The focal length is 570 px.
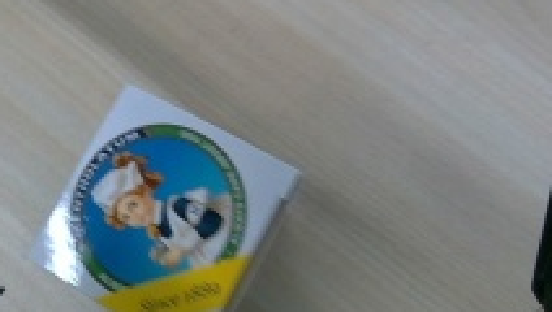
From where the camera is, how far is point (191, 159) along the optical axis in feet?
0.397

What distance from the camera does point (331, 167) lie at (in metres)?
0.187

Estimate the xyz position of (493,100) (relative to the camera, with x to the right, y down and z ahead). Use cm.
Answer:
(7.0, -1.8, 19.5)

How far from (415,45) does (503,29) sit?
30mm

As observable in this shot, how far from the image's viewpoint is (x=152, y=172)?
120 millimetres

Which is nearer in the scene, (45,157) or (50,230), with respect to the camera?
(50,230)

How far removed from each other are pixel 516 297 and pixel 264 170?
105 millimetres

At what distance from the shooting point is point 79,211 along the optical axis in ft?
0.387

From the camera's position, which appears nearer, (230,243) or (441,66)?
(230,243)

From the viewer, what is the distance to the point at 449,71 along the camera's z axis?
0.196 metres

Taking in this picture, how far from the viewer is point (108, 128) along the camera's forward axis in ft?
0.404

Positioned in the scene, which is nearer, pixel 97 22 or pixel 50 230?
pixel 50 230

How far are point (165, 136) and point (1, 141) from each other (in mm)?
94

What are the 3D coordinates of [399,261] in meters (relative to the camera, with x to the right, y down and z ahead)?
(0.038, 0.033, 0.182)

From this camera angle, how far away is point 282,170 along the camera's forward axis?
12.1 centimetres

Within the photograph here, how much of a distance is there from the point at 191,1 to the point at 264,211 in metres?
0.106

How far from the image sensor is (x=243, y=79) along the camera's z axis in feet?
0.632

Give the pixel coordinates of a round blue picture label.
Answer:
(170, 222)
